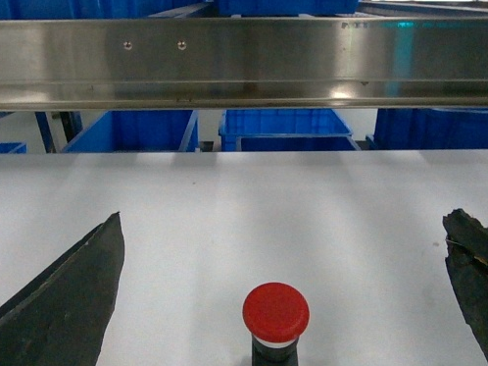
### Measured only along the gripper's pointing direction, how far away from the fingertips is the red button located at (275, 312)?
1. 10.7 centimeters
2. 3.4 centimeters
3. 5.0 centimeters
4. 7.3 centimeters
4.

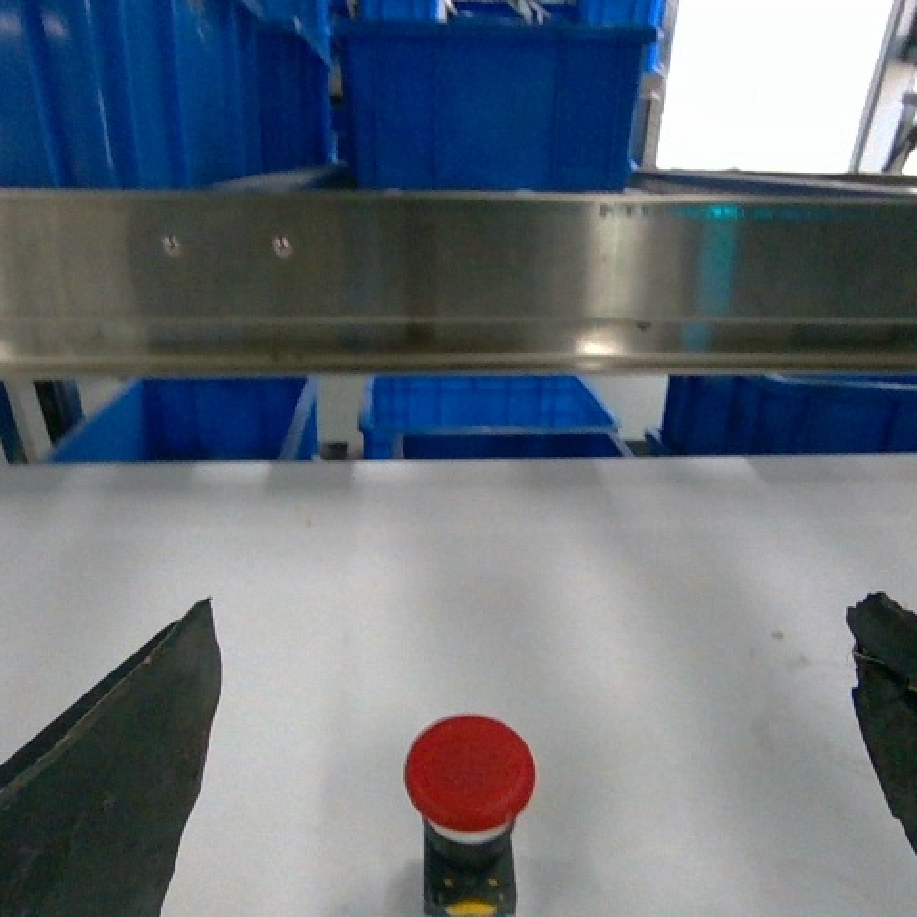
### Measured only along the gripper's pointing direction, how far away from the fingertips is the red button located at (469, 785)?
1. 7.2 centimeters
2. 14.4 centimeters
1.

